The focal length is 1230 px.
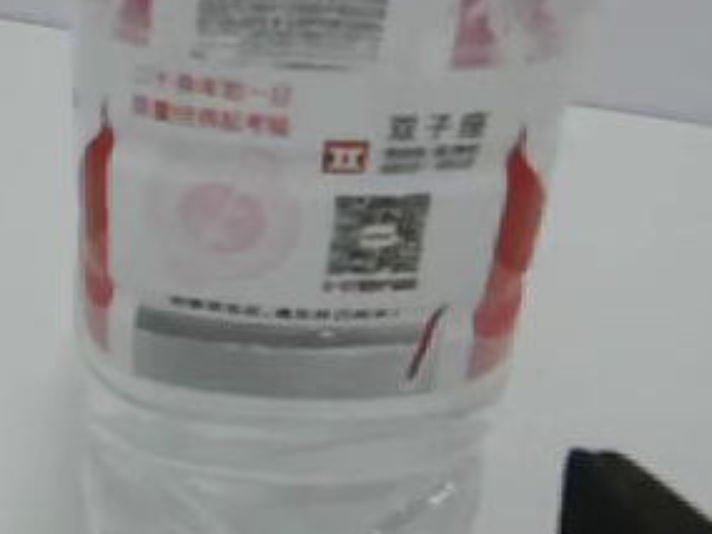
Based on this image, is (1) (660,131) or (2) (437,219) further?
(1) (660,131)

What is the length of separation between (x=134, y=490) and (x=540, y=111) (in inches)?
12.03

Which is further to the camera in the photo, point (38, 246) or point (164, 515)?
point (38, 246)

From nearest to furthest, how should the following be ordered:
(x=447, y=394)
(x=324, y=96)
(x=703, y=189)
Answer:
(x=324, y=96) < (x=447, y=394) < (x=703, y=189)

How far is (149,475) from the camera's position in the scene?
0.17 metres

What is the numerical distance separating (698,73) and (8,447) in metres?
0.27

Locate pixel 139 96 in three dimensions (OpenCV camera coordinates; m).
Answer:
(-0.024, -0.019, 0.136)

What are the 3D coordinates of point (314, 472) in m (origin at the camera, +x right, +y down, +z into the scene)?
(-0.006, 0.028, 0.164)

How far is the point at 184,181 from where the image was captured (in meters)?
0.14

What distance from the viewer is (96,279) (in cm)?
15.8

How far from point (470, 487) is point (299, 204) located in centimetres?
16.6

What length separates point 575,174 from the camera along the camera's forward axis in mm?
412

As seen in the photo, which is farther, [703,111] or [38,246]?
[703,111]

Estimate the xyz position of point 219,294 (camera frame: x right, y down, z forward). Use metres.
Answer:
(-0.016, 0.003, 0.147)

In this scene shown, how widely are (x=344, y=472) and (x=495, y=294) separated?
0.03 metres

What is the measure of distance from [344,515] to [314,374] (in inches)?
1.05

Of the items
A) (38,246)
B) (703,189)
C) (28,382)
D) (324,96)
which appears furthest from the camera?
(703,189)

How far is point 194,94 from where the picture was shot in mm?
133

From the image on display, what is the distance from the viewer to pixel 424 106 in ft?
0.44

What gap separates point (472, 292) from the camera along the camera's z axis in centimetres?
15.1

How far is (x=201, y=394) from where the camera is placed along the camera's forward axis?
0.520 feet

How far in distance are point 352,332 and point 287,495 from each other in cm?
3.0

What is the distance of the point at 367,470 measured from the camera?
0.541 ft
